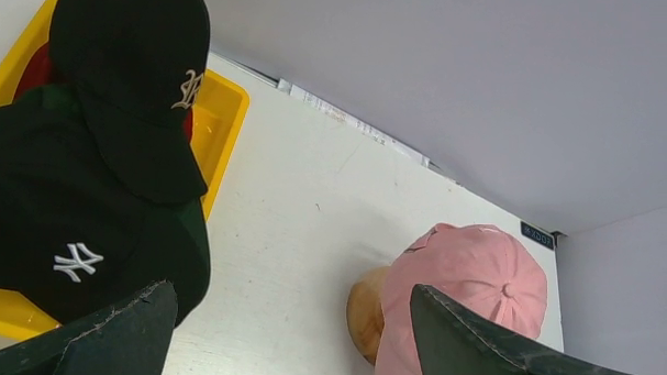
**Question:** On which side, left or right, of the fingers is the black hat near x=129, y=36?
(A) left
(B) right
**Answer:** A

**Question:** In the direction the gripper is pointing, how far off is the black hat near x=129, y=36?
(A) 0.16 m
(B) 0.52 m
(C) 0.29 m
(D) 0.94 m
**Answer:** C

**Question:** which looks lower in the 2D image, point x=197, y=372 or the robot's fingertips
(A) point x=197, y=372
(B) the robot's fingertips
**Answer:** A

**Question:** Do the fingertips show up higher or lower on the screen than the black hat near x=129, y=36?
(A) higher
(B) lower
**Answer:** B

